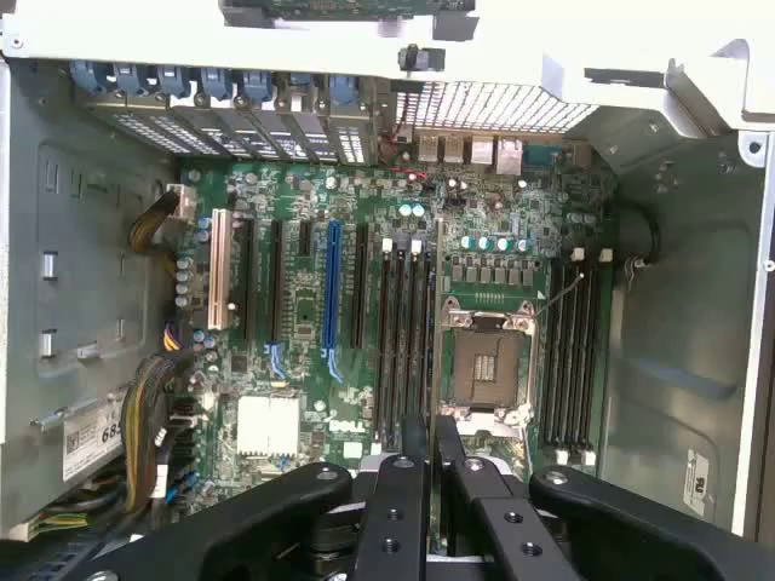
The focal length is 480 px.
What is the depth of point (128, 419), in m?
0.269
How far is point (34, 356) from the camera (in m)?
0.223
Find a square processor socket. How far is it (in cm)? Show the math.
Position in the image: (486, 372)
Endpoints: (485, 405), (488, 331)
Size in pixels = sqrt((488 - 485)^2 + (405 - 331)^2) = 74 px
True size: about 5.5 cm
Depth = focal length * true size / size in pixels = 480 * 5.5 / 74 = 35.7 cm
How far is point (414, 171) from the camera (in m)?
0.337
